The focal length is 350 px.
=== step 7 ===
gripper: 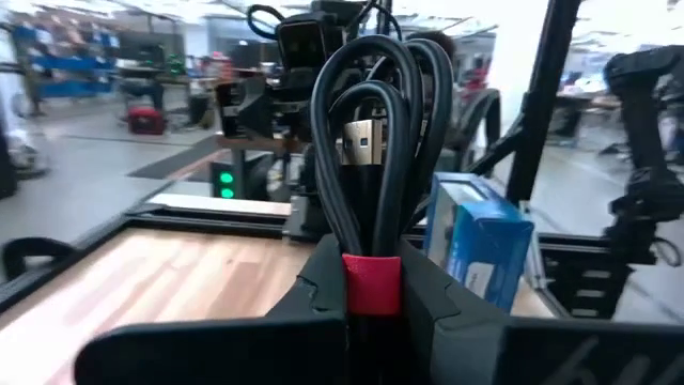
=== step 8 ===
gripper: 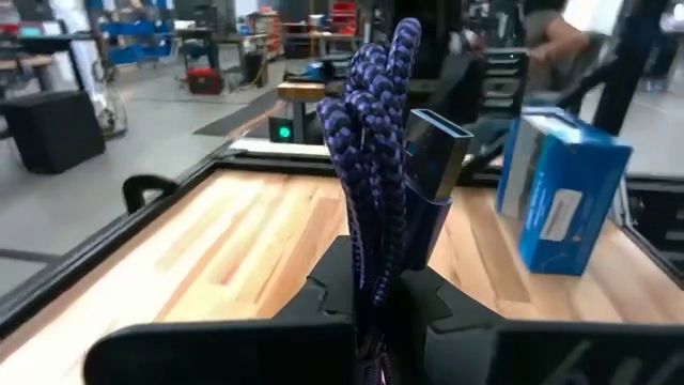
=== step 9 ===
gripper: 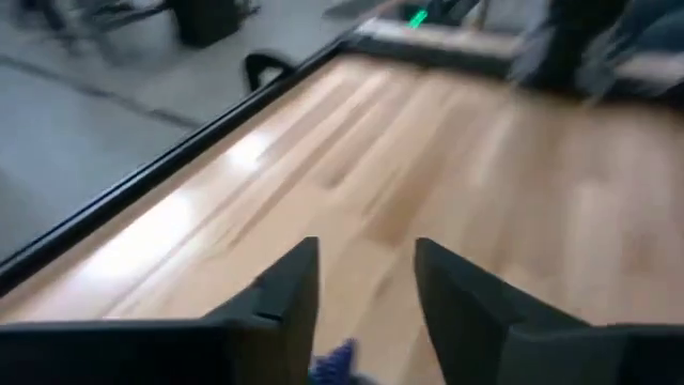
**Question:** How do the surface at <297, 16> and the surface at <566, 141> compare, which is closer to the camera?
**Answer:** the surface at <566, 141>

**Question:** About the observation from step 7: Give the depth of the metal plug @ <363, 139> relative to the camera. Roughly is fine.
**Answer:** 11 centimeters

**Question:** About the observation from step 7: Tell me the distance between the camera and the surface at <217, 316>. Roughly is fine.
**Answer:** 45 centimeters

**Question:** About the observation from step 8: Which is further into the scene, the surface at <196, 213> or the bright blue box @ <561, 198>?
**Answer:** the surface at <196, 213>

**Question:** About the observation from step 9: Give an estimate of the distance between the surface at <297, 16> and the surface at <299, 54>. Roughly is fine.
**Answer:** 97 centimeters

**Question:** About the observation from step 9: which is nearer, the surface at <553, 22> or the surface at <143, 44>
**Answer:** the surface at <553, 22>

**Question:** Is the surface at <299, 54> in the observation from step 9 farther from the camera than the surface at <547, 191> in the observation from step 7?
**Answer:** no

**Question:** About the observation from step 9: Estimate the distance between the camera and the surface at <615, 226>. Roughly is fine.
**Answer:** 32 centimeters

